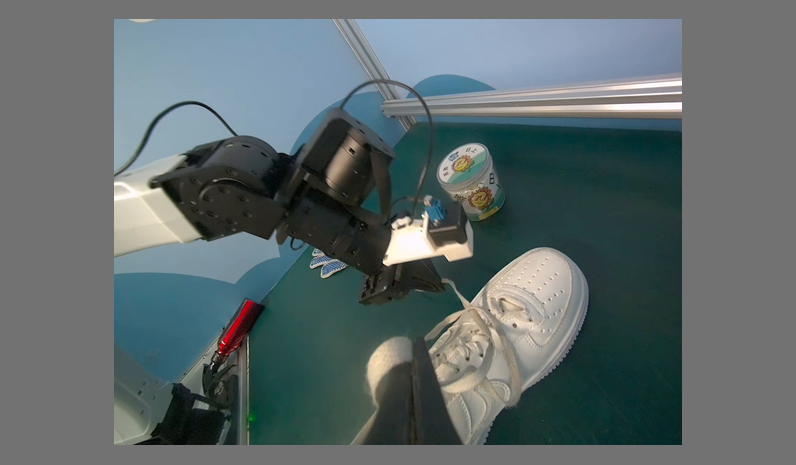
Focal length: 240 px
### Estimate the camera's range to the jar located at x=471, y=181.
32.4 cm

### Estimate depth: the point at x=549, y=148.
37.3 cm

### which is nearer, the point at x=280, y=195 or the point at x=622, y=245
the point at x=280, y=195

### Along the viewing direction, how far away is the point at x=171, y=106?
50.2 cm

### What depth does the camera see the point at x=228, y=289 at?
69.2 cm

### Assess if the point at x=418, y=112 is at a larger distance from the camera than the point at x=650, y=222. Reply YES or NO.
YES

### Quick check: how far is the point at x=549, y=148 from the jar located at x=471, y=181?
16.5 cm

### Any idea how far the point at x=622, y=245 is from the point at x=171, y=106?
80.5 cm

